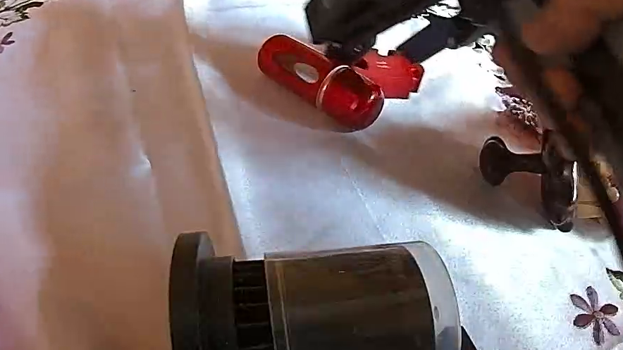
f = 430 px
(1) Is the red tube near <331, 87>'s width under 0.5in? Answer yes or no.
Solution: No.
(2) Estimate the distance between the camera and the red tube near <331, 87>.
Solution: About 7.8in.
